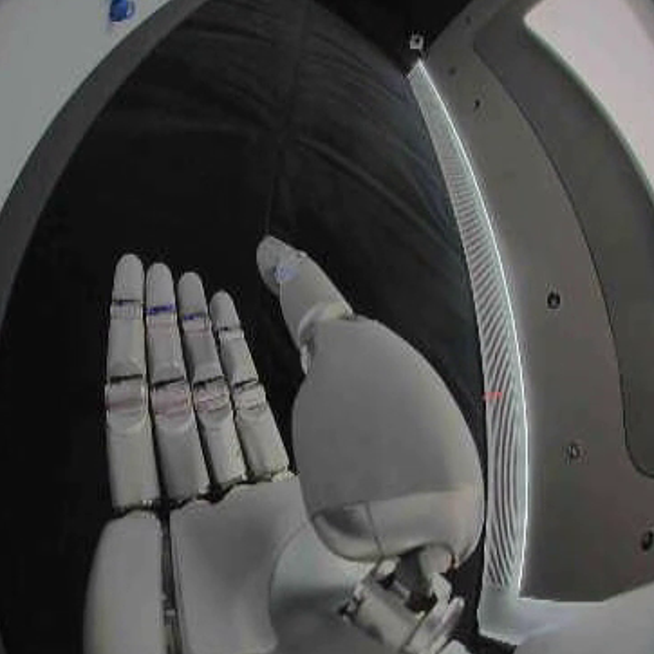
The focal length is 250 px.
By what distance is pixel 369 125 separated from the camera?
1.167 metres

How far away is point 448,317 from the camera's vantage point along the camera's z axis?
3.425ft

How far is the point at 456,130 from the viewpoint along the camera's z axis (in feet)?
5.655

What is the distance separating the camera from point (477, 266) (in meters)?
1.278

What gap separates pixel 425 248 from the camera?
108.1cm

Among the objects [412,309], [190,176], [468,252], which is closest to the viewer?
[190,176]

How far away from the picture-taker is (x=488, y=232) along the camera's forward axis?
143.4 cm

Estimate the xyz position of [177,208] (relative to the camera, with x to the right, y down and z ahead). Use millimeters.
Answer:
(-401, -268, 558)

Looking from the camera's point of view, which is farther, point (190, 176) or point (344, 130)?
point (344, 130)

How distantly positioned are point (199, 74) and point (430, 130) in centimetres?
162.3

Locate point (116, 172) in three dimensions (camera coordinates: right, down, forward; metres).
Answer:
(-0.587, -0.370, 0.477)

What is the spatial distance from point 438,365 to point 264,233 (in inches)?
29.51

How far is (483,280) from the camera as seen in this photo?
4.148 feet

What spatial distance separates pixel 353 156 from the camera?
99.9cm

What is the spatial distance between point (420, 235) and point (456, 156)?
103.8 centimetres

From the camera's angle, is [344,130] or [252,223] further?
[344,130]

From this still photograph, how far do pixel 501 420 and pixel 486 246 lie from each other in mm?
850

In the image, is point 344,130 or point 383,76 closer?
point 344,130

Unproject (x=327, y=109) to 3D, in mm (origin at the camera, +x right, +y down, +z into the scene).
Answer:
(29, -855, 1027)

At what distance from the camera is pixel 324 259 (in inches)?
30.12

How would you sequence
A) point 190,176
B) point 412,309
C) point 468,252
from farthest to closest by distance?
point 468,252 > point 412,309 > point 190,176

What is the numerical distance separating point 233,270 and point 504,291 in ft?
5.059

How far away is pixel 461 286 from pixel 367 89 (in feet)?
3.819
